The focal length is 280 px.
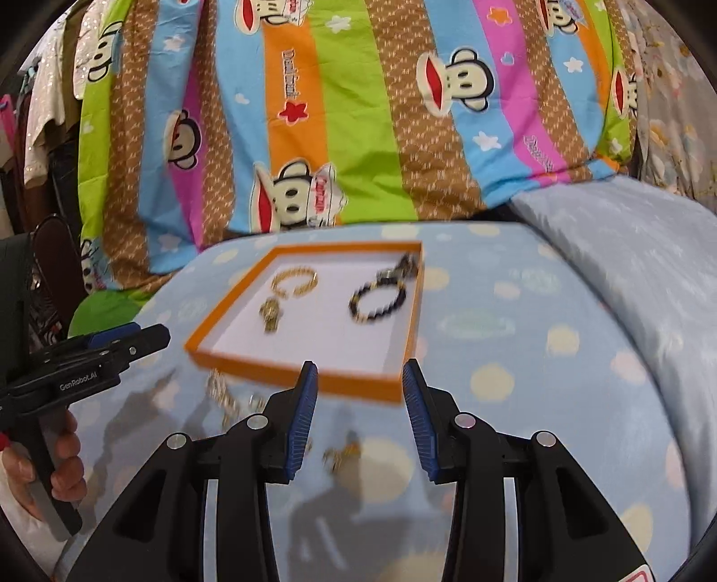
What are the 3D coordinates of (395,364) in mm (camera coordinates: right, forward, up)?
(28, 221, -51)

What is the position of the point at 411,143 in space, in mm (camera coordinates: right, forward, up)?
(105, 502, 327)

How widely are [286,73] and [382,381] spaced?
69.9 cm

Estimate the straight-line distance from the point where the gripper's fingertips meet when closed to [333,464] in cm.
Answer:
7.8

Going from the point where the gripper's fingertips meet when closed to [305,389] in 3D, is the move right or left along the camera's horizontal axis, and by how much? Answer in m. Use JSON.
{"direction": "left", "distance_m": 0.021}

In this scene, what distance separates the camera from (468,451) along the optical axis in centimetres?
6.3

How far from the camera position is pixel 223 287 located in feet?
1.22

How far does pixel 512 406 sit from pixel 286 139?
2.038 feet

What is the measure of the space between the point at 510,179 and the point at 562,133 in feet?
0.93

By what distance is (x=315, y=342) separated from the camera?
0.26 metres

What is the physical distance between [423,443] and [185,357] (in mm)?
285

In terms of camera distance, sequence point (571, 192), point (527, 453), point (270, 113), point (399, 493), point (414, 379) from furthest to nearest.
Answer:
point (270, 113) → point (571, 192) → point (399, 493) → point (414, 379) → point (527, 453)

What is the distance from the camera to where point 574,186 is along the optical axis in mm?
436

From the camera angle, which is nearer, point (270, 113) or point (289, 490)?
point (289, 490)

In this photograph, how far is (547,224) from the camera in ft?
1.10

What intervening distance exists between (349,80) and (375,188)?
286mm

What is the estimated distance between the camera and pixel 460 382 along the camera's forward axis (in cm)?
19.6

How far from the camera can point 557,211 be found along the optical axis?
1.141 ft

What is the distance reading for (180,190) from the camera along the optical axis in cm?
58.5

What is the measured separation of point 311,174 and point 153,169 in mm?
399

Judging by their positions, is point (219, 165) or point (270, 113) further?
point (219, 165)

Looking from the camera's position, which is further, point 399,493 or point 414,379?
point 399,493

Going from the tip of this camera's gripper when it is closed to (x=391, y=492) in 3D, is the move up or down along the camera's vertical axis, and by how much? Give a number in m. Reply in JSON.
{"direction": "down", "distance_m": 0.079}

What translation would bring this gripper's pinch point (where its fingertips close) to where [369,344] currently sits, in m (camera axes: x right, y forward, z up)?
(0.006, 0.115, -0.002)

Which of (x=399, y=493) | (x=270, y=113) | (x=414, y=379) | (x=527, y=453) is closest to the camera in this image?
(x=527, y=453)

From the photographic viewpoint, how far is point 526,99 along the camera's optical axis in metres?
0.46

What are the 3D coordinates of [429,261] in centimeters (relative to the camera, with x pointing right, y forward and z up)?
(8.8, 34.3, 5.0)
